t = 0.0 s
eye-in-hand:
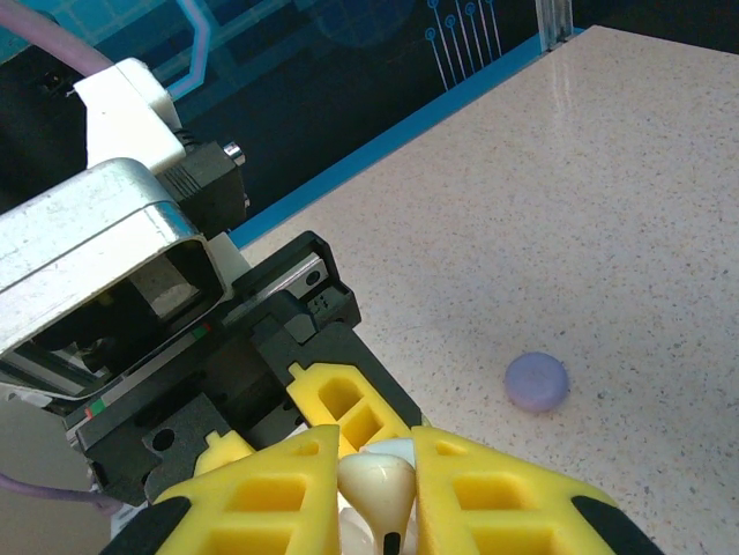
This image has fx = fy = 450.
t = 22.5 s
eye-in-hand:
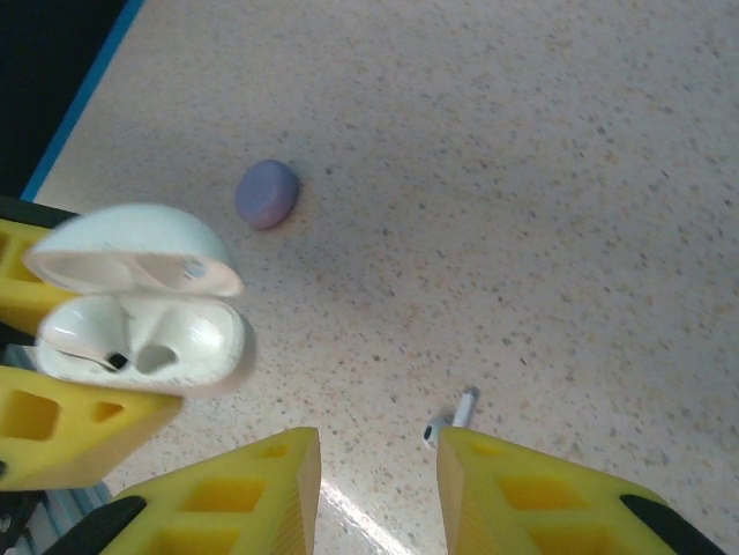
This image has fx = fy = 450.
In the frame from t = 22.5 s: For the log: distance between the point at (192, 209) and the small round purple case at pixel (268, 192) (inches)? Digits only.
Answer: 4.4
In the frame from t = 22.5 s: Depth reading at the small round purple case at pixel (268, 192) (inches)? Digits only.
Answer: 12.1
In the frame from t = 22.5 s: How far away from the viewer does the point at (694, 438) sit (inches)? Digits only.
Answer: 6.6
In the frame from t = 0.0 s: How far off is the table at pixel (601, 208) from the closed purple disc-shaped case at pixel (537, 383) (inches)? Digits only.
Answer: 8.7
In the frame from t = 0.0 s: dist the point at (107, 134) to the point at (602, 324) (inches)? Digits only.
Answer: 15.6
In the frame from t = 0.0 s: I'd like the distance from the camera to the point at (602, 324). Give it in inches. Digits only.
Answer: 15.4
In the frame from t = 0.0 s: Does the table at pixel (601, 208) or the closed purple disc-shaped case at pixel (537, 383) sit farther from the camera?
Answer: table
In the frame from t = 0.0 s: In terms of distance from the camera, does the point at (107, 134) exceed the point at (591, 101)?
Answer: no
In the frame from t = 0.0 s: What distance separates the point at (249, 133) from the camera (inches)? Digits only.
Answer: 26.2
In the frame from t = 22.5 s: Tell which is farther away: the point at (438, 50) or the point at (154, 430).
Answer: point at (438, 50)
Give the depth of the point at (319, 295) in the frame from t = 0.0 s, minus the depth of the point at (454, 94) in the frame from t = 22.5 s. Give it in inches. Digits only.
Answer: -4.3
